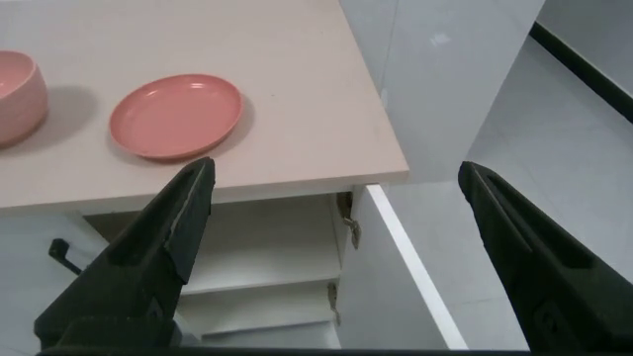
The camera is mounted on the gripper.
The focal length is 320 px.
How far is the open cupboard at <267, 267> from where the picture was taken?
Roughly 71.0 centimeters.
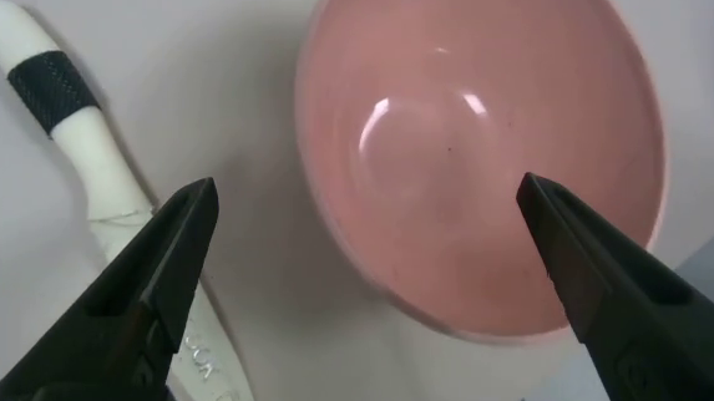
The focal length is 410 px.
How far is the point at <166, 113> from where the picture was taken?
Roughly 17.9 centimeters.
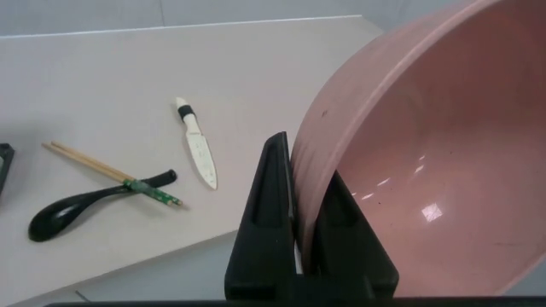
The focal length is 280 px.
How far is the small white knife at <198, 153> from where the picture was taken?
Roughly 41.6 centimeters.
